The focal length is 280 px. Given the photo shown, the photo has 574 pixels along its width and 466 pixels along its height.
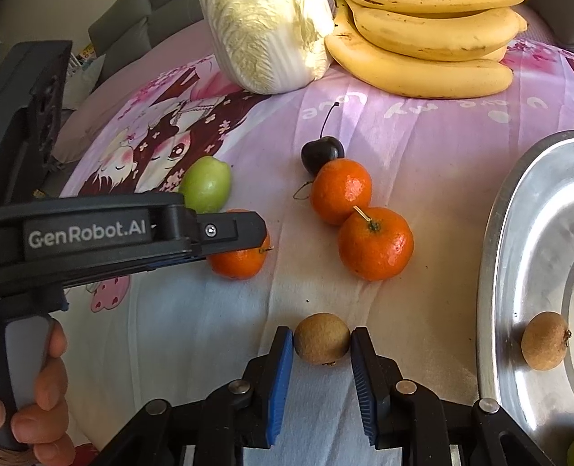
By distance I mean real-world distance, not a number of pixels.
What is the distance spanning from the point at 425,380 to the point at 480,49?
235 mm

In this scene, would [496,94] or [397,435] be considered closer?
[397,435]

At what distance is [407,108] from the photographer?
18.6 cm

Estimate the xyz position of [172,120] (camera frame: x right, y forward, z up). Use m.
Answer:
(-0.147, 0.313, 0.145)

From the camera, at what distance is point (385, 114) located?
18.8 cm

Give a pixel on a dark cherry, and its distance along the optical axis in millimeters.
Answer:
(320, 154), 166 millimeters

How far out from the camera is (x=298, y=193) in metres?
0.180

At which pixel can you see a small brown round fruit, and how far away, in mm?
(323, 338), 110 mm

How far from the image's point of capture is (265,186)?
0.195 metres

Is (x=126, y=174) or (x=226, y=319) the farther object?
(x=126, y=174)

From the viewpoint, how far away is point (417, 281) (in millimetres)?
125

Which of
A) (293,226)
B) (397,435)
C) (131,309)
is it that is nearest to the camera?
(397,435)

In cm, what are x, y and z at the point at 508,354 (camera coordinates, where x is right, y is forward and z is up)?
(9.7, 8.4, -5.2)

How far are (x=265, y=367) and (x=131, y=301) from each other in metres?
0.164

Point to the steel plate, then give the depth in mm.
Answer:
[521, 214], 100 mm

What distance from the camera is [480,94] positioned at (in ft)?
0.547

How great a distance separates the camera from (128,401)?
0.503 ft

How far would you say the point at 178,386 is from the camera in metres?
0.145

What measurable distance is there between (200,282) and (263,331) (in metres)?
0.060

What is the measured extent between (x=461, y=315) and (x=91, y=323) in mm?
298
